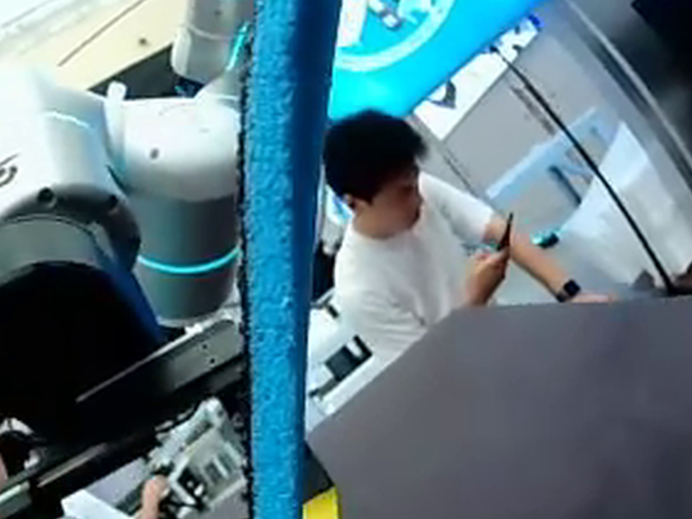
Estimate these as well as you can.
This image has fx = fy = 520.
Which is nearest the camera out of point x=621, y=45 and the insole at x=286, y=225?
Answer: insole at x=286, y=225
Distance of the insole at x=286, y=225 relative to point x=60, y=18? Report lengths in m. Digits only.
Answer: 6.01
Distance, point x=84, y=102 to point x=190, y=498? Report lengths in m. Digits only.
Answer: 2.38
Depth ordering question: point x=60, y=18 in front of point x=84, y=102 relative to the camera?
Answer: no
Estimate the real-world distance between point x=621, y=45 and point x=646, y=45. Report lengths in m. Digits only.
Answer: 0.10
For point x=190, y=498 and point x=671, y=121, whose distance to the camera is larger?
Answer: point x=190, y=498
